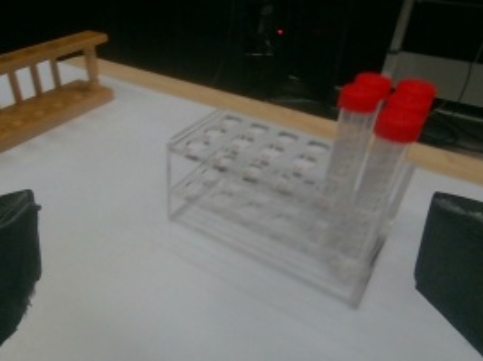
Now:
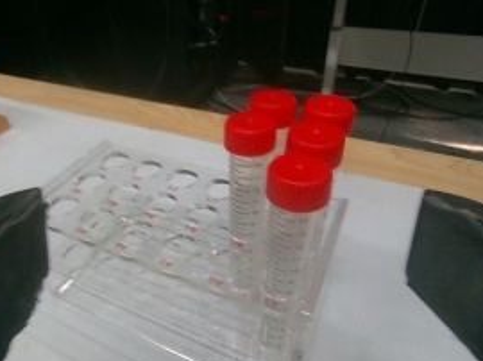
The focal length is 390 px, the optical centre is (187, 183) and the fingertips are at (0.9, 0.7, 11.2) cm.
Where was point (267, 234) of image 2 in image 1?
[364, 169]
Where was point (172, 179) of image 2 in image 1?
[277, 138]
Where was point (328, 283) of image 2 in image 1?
[393, 229]
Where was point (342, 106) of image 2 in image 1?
[426, 88]
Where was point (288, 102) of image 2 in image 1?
[384, 82]
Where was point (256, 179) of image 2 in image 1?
[357, 133]
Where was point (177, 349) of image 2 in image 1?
[272, 261]
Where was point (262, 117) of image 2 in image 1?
[368, 88]
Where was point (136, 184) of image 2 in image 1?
[251, 138]
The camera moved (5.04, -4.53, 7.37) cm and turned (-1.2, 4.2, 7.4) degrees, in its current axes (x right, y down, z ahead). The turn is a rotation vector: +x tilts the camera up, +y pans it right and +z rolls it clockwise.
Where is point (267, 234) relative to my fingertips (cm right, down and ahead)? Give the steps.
Match in image 1: (364, 169)
Lens distortion: small
With the camera's turn undone = (364, 169) rotated by (1.2, -4.2, -7.4) degrees = (327, 141)
Disparity in y = 141 − 234 = -93 px
Pixels from centre = 141 − 183 = -42 px
Depth = (focal length × move down − pixels from centre × move ahead) / disparity = (390 × (-4.53) − (-42) × 7.37) / (-93) = (-1766.7 − (-309.54)) / (-93) = -1457.16 / (-93) = 15.7 cm
Right of the camera = (x − centre x) × depth / focal length = (267 − 187) × 15.7 / 390 = 3.2 cm
Down from the camera = (y − centre y) × depth / focal length = (234 − 183) × 15.7 / 390 = 2.1 cm
From the fingertips = (right, down, depth) − fingertips = (3.2, 2.1, 15.7) − (0.9, 0.7, 11.2) = (2.3, 1.4, 4.5) cm
Is that point where the fingertips would close? no
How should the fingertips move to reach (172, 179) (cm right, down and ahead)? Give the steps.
Match in image 1: (277, 138)
Lens distortion: small
With the camera's turn undone = (277, 138) rotated by (1.2, -4.2, -7.4) degrees = (241, 121)
Disparity in x = 241 − 172 = 69 px
Pixels from centre = 241 − 187 = 54 px
Depth = (focal length × move right − pixels from centre × move ahead) / disparity = (390 × 5.04 − 54 × 7.37) / 69 = (1965.6 − 397.98) / 69 = 1567.62 / 69 = 22.7 cm
Right of the camera = (x − centre x) × depth / focal length = (172 − 187) × 22.7 / 390 = -0.9 cm
Down from the camera = (y − centre y) × depth / focal length = (179 − 183) × 22.7 / 390 = -0.2 cm
From the fingertips = (right, down, depth) − fingertips = (-0.9, -0.2, 22.7) − (0.9, 0.7, 11.2) = (-1.8, -0.9, 11.5) cm
Is that point where the fingertips would close? no
